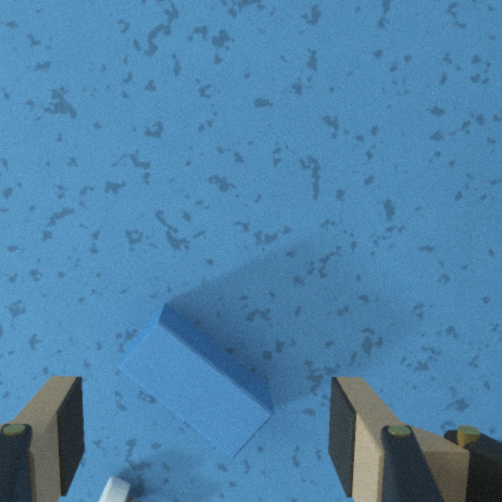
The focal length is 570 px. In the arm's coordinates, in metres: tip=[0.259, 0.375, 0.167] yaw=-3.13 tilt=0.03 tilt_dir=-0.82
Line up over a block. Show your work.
Block: at (198, 380)
Where the gripper would land: (210, 317)
Offset right in the picture ≈ -0.005 m
Offset up in the picture ≈ -0.019 m
Picture right, in the arm's axes = (cos(yaw), sin(yaw)) = (cos(-3.13), sin(-3.13)) = (-1.000, -0.012)
Picture up, in the arm's axes = (-sin(yaw), cos(yaw)) = (0.012, -1.000)
Move = offset right × picture right + offset up × picture up = -0.005 × (-1.000, -0.012) + (-0.019) × (0.012, -1.000) = (0.005, 0.019) m
Target = tip + move = (0.259, 0.375) + (0.005, 0.019) = (0.264, 0.394) m
Length of the move = √(0.005² + 0.019²) = 0.01965 m
Lined up already (within 0.02 m)? 0.01965 < 0.02, so yes
